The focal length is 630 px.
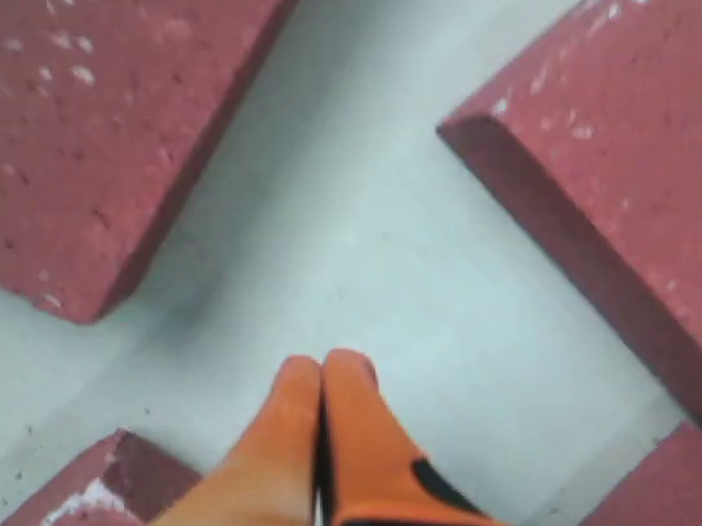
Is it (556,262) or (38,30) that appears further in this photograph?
(556,262)

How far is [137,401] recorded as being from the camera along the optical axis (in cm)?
19.0

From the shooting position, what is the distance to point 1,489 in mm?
188

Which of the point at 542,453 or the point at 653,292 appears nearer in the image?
the point at 653,292

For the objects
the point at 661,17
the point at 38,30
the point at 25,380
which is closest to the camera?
the point at 38,30

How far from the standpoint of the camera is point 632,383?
0.687 feet

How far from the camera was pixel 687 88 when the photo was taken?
155 millimetres

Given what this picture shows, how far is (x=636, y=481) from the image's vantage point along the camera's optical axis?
208mm

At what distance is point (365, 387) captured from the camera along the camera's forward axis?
10.3cm

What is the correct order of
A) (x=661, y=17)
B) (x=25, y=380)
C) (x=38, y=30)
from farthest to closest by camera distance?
(x=25, y=380) → (x=661, y=17) → (x=38, y=30)

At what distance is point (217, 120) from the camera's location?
146mm

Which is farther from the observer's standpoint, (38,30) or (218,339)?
(218,339)

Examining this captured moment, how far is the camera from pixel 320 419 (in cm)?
9.8

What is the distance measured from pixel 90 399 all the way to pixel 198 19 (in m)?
0.115

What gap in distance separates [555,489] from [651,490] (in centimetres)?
2.7

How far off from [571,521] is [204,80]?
0.176 metres

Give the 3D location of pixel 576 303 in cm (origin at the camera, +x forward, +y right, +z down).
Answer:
(20.4, 7.1, 1.3)

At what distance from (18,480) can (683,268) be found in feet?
0.624

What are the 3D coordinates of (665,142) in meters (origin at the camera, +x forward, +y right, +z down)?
(0.155, 0.075, -0.029)

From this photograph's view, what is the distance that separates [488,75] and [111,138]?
0.114m

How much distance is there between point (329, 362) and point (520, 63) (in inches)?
4.08

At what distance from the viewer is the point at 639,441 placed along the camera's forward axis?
212 millimetres

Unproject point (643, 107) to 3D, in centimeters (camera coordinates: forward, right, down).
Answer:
(15.3, 6.9, -3.7)
